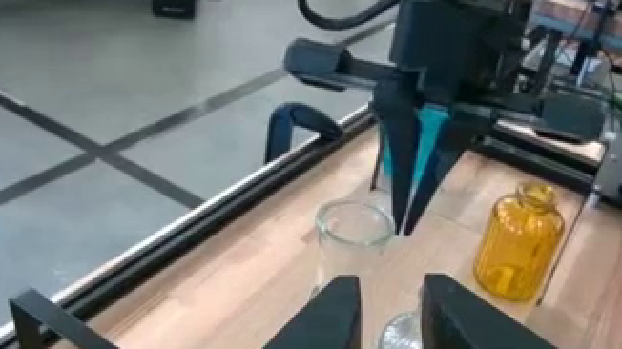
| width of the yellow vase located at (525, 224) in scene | 59 mm |
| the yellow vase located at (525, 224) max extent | 100 mm |
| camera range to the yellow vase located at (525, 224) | 505 mm |
